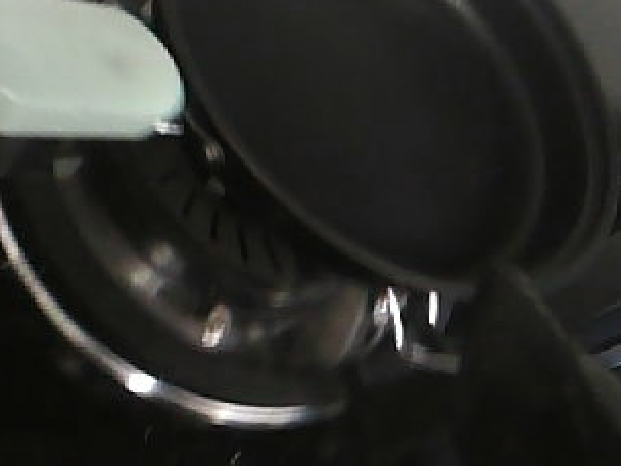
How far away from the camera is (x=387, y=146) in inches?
12.31

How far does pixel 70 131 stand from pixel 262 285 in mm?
112

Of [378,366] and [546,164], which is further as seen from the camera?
[378,366]

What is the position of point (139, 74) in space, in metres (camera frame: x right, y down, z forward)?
(-0.039, -0.036, 0.225)

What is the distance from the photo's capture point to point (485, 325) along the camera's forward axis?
4.55 inches

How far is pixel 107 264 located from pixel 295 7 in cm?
10.1

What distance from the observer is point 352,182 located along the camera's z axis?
0.974 ft

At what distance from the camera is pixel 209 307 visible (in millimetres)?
314

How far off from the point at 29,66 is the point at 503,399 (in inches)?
5.01

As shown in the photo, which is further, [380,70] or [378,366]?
[378,366]

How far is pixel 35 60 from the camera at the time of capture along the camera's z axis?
0.652 feet

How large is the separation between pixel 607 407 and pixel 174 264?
0.733 feet

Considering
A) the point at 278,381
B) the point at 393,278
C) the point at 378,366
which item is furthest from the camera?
the point at 378,366

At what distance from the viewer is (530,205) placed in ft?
1.038

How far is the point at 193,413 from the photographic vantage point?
313mm

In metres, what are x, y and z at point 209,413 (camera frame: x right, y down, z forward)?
(-0.031, 0.055, 0.311)

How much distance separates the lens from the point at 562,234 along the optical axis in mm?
303

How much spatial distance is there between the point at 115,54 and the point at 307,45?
100 mm

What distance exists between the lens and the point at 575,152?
0.324 meters

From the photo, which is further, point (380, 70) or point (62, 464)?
point (380, 70)

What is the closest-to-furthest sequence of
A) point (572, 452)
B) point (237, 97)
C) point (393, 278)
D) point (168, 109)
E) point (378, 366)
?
point (572, 452) → point (168, 109) → point (393, 278) → point (237, 97) → point (378, 366)

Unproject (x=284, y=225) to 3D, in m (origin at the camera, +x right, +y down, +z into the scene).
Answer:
(-0.006, -0.002, 0.250)

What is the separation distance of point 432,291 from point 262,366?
0.076 m
